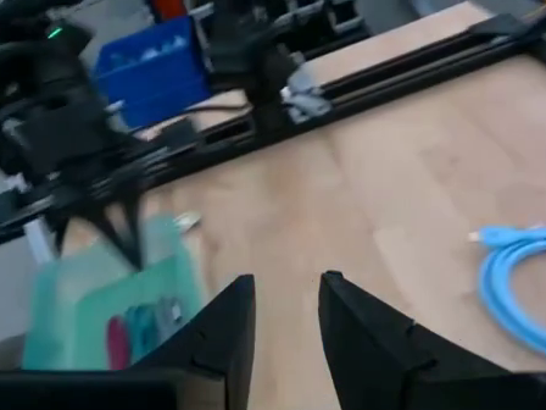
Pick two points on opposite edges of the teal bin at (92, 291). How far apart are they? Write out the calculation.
Physical size ≈ 19.9 cm
Edge pixels: (26, 340), (193, 265)
Size in the image = sqrt((193 - 26)^2 + (340 - 265)^2) = 183 px
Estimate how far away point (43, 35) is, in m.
0.293
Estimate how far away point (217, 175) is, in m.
0.580
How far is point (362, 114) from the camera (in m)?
0.563
